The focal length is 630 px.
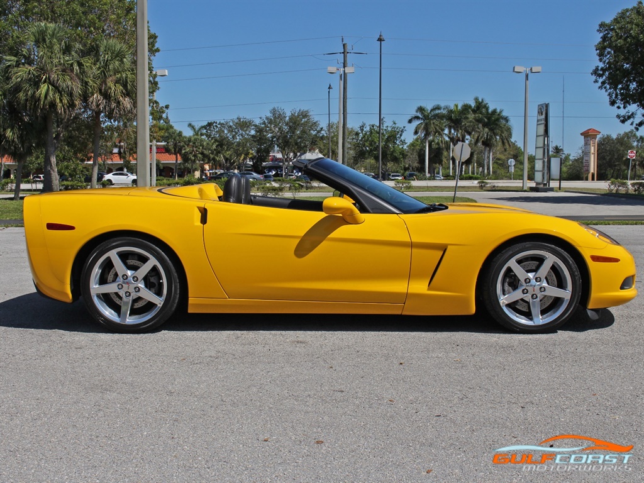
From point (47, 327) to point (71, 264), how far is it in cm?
62

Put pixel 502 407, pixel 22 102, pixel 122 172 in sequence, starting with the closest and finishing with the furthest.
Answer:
pixel 502 407 → pixel 22 102 → pixel 122 172

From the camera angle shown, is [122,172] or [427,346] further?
[122,172]

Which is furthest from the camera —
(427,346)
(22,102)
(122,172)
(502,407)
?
(122,172)

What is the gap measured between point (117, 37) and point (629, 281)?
32056 millimetres

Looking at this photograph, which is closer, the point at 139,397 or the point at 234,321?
the point at 139,397

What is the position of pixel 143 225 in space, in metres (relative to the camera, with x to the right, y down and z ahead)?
(-1.24, -0.11, 4.38)

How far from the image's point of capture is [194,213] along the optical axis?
440 centimetres

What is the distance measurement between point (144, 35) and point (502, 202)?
1820cm

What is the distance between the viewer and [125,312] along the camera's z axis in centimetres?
443

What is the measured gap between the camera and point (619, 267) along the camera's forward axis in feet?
14.4

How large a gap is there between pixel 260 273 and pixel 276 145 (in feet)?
219

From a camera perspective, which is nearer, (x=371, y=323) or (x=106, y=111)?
(x=371, y=323)

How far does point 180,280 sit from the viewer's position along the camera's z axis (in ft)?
14.7

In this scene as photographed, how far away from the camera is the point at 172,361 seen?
12.7 feet

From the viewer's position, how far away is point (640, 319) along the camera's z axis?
4.92 metres

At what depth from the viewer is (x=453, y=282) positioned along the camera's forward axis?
4332 millimetres

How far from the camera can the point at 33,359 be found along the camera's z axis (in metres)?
3.93

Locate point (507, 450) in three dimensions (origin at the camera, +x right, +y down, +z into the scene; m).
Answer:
(0.79, 0.89, 2.68)

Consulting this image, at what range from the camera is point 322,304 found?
14.4 ft

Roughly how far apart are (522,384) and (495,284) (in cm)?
100

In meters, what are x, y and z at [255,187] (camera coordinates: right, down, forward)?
(-3.20, -2.63, 30.36)

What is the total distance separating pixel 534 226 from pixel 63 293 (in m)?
3.34
